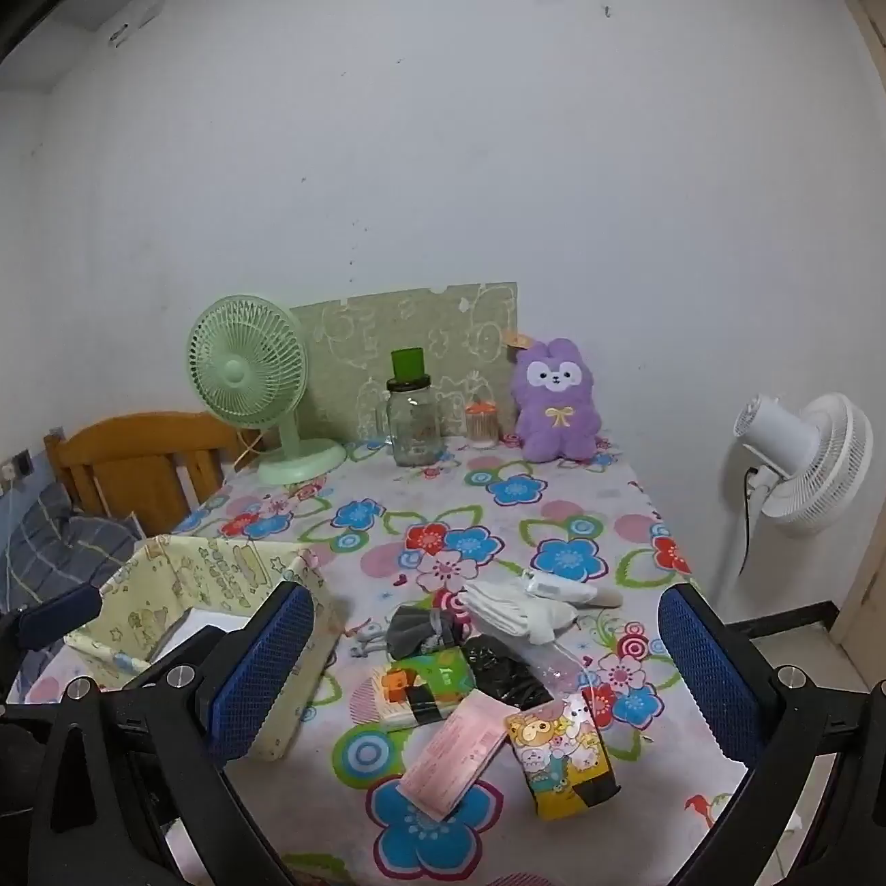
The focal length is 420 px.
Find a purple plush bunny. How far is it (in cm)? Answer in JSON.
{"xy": [554, 382], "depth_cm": 66.0}
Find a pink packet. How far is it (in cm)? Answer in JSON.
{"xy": [459, 752], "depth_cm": 22.1}
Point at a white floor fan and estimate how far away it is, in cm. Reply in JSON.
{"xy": [815, 453], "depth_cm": 57.0}
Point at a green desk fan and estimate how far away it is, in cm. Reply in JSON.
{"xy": [247, 345], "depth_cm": 52.1}
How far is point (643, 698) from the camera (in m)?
0.262
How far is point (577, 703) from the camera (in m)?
0.219
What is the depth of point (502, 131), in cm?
57.3
